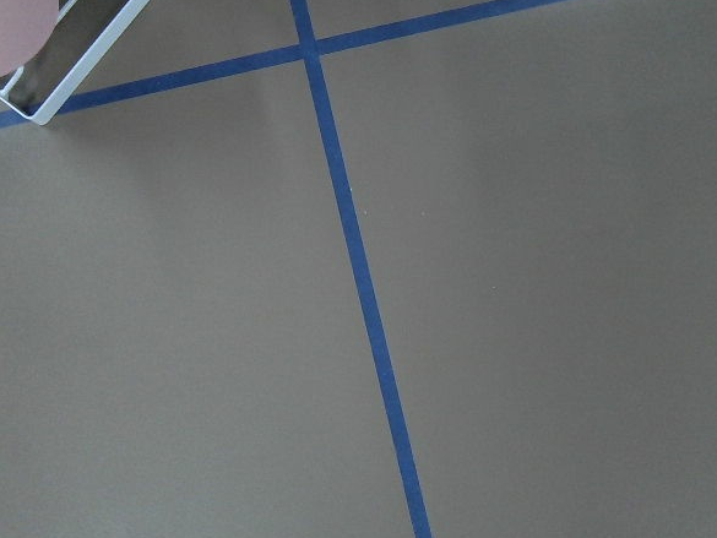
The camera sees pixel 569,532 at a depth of thirty-six centimetres.
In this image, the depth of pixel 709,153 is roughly thirty-six centimetres.
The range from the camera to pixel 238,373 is thirty-five centimetres.
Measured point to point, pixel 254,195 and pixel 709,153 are twenty-nine centimetres apart.
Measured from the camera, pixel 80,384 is thirty-five centimetres away.
